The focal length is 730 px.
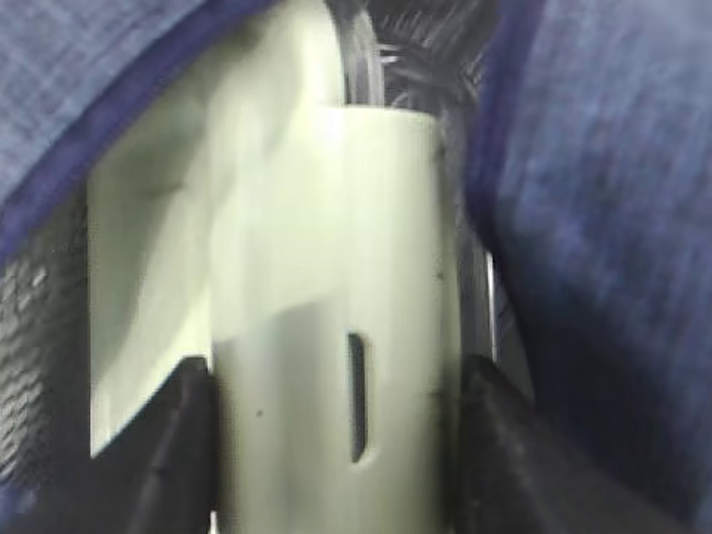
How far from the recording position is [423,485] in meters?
0.099

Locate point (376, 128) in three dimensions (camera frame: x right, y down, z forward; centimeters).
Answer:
(0.3, -1.8, 9.5)

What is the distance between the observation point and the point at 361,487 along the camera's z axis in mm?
95

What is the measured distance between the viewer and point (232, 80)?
0.097 meters

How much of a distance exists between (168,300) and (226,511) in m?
0.034

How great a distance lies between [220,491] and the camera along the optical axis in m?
0.108

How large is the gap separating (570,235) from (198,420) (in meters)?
0.054

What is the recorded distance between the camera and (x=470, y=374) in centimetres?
10.8

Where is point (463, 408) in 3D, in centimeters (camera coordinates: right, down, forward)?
(1.5, 2.0, 10.3)

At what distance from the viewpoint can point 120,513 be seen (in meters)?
0.074

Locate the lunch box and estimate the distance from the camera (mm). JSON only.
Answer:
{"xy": [337, 322], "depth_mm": 94}

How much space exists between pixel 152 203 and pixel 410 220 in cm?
4.5

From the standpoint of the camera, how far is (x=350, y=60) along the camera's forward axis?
0.319ft

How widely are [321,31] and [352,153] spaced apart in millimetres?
17

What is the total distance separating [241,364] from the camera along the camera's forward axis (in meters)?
0.099
